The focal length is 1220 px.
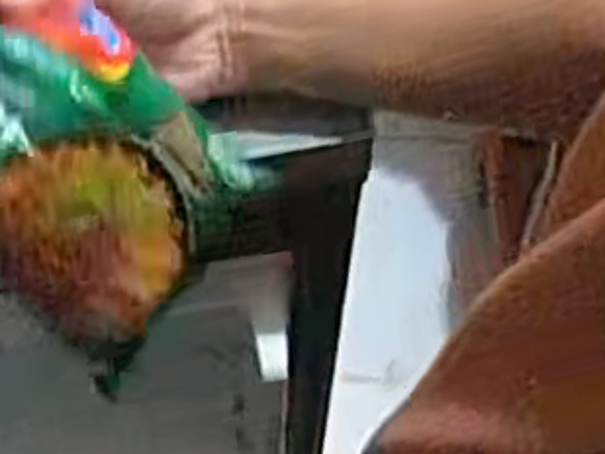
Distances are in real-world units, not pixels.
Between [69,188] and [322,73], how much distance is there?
122 millimetres

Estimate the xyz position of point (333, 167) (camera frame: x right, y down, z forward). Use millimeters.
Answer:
(12, -24, 483)

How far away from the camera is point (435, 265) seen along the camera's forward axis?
165.0 cm

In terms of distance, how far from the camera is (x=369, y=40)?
1.549 ft

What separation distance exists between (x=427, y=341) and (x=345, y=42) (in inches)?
47.68

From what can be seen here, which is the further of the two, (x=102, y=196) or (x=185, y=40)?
(x=185, y=40)

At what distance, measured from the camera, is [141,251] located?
418 millimetres

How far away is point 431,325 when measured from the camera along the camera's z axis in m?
1.64

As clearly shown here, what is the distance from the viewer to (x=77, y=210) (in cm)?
39.8

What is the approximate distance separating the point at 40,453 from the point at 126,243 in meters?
0.18

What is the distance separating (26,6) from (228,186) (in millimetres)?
96

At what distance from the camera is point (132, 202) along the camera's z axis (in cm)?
41.1

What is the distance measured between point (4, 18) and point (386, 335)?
124.3 centimetres

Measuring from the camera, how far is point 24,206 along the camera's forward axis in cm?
38.8

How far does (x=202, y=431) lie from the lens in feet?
1.89

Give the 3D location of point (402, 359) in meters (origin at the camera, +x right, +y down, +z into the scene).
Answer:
(0.132, 0.175, 1.628)

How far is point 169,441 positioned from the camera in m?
0.57

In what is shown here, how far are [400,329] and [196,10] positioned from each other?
119.4 centimetres

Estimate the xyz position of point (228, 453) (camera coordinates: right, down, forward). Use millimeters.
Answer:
(-36, 109, 585)
